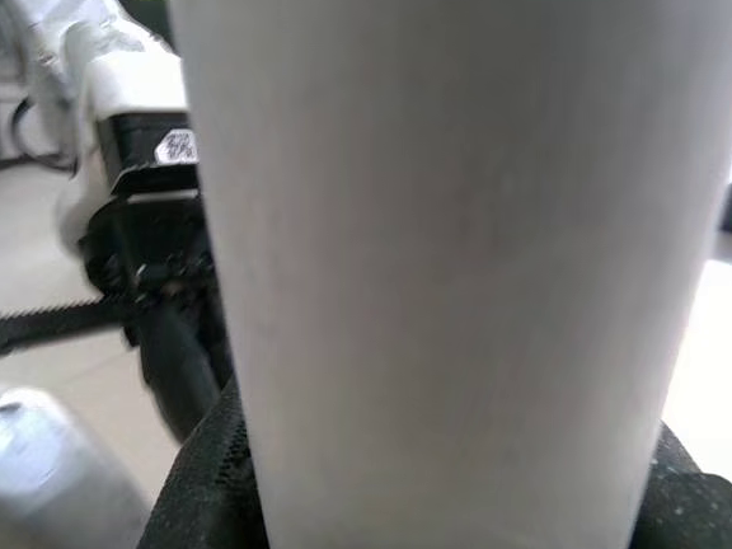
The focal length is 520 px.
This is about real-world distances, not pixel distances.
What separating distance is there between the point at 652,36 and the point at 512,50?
1.2 cm

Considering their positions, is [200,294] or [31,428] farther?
[31,428]

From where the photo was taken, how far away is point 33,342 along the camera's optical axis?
161 millimetres

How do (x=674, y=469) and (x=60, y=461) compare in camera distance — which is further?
(x=60, y=461)

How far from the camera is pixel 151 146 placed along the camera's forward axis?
0.153m

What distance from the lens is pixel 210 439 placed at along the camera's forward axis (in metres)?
0.068

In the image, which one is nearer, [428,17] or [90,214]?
[428,17]

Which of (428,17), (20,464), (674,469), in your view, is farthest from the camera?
(20,464)

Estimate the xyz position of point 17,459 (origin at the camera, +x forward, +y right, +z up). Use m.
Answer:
(0.267, -0.183, -0.097)

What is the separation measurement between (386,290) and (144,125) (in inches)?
5.08

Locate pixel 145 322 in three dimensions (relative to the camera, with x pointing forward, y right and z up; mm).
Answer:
(169, -73, -16)

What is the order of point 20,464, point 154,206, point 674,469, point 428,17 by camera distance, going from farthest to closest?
point 20,464 > point 154,206 > point 674,469 > point 428,17

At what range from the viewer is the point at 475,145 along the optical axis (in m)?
0.046

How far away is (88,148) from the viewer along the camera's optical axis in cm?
16.6

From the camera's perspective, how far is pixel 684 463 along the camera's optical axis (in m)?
0.067

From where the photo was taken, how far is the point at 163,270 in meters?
0.168

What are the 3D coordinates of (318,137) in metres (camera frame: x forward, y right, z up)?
(0.047, -0.004, 0.012)

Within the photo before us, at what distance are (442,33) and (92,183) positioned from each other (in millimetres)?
165

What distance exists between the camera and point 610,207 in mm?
48

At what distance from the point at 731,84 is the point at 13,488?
32.5 centimetres

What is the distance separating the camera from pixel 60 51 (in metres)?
0.237

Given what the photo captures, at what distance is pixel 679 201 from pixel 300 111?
3.7 centimetres

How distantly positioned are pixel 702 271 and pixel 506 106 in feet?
0.101
